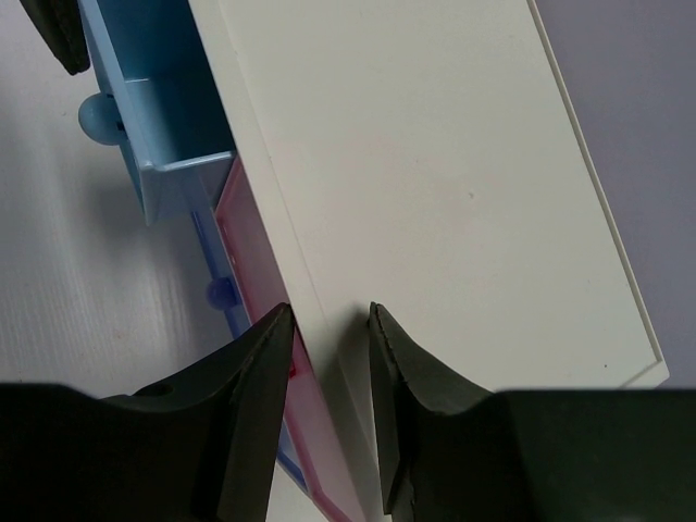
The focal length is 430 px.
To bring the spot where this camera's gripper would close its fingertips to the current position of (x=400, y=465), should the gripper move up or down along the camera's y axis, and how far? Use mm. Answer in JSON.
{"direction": "down", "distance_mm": 17}

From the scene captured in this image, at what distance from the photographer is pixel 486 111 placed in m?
0.185

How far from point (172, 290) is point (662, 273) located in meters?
0.410

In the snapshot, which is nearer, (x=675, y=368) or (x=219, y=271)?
(x=219, y=271)

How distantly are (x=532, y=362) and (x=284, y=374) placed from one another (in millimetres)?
105

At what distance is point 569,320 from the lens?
0.610 feet

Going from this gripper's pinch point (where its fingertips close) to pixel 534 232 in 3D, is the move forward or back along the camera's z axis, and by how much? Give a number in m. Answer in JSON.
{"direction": "forward", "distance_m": 0.036}

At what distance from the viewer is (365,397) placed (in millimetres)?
144

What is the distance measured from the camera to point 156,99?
19.8 centimetres

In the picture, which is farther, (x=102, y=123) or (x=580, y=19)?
(x=580, y=19)

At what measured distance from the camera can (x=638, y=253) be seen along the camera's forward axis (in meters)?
0.394

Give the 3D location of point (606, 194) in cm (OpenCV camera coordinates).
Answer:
(25.1, -7.1, 41.0)

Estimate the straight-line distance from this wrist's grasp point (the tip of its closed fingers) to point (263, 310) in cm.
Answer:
5.0

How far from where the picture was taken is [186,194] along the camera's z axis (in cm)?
16.6

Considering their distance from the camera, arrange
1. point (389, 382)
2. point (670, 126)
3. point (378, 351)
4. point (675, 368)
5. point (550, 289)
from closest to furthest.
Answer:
point (389, 382) → point (378, 351) → point (550, 289) → point (670, 126) → point (675, 368)

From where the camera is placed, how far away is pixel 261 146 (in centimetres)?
14.1

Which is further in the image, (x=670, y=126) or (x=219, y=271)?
(x=670, y=126)

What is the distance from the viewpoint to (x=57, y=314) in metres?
0.245

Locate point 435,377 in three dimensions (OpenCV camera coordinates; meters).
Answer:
(0.017, 0.022, 0.085)

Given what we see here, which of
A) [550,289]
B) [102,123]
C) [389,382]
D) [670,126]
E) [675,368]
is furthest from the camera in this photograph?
[675,368]

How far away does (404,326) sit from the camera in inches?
6.04

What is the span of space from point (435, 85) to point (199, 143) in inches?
4.37

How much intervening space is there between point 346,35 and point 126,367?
220mm

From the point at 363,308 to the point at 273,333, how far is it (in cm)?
4.2

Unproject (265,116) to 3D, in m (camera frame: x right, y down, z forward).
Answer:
(-0.028, -0.052, 0.145)

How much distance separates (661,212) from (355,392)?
14.41 inches

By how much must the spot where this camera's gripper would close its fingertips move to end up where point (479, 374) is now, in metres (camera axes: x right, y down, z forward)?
(0.056, 0.025, 0.014)
